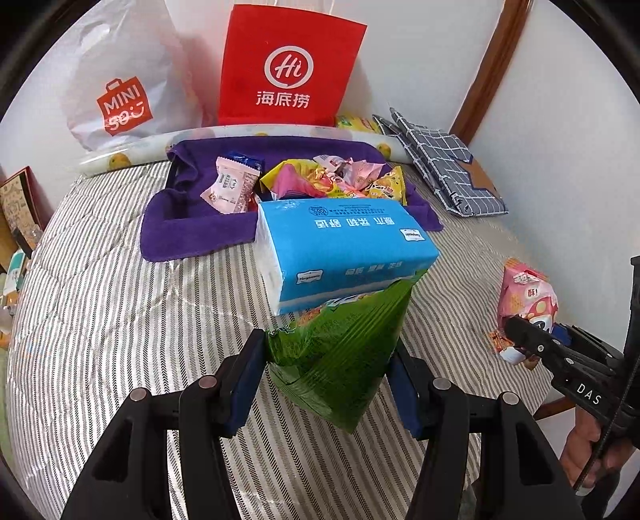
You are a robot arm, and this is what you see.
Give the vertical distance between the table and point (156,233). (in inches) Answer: 1.1
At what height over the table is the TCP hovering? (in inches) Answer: 2.5
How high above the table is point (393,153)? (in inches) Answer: 1.0
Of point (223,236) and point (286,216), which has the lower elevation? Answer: point (223,236)
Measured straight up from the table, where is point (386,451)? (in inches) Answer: 0.0
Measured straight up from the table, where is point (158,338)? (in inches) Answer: 0.0
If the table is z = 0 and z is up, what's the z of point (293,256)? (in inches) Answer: 2.3
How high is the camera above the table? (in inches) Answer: 7.2
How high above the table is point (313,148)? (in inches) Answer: 0.8
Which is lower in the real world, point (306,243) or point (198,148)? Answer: point (198,148)
